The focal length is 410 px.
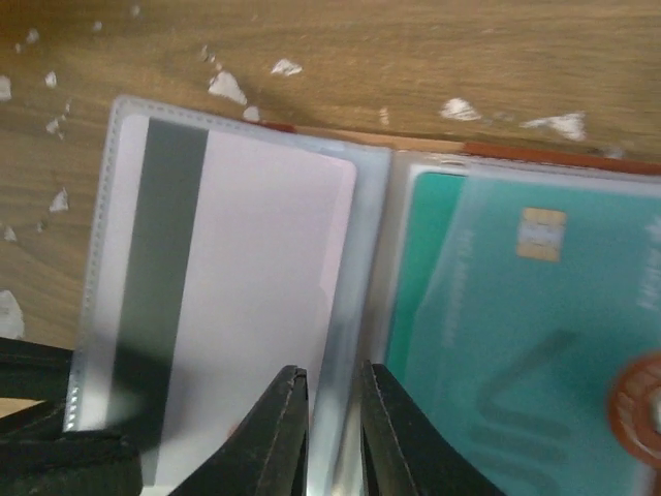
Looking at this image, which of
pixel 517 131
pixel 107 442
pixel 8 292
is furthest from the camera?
pixel 8 292

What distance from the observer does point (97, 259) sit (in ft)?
0.29

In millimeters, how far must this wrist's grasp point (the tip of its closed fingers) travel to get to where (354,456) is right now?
25

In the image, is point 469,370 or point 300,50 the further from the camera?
point 300,50

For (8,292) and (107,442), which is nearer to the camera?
(107,442)

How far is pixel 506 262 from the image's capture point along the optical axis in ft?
0.29

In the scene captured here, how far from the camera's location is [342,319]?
0.10 meters

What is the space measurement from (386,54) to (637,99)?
60 millimetres

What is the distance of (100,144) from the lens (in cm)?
13.1

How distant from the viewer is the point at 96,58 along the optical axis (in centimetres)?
13.2

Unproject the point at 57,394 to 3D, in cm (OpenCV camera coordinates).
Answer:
(-6.4, 3.3, 9.3)

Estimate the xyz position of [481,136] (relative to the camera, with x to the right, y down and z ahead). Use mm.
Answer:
(37, -28, 100)

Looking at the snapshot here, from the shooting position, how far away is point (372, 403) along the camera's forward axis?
79 mm

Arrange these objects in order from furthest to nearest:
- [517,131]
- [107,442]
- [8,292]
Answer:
[8,292], [517,131], [107,442]

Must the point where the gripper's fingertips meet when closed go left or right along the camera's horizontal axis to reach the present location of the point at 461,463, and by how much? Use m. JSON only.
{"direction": "right", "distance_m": 0.017}

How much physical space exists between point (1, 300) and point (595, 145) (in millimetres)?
190

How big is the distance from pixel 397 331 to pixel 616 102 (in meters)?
0.07

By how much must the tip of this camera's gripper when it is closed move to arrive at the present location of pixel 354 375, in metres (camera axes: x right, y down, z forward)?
(0.005, 0.000, 0.010)

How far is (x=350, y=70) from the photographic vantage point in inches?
4.29

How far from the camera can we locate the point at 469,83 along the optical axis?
0.10 meters

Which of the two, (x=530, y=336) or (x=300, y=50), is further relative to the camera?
(x=300, y=50)

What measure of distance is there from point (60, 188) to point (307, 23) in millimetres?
98

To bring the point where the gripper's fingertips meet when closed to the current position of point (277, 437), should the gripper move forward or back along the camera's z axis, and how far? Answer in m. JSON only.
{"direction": "back", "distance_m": 0.030}

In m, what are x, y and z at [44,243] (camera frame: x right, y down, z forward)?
(-0.098, -0.002, 0.137)

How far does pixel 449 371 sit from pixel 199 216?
68mm

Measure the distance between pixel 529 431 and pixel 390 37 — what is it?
0.10m

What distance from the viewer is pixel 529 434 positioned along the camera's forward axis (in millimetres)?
88
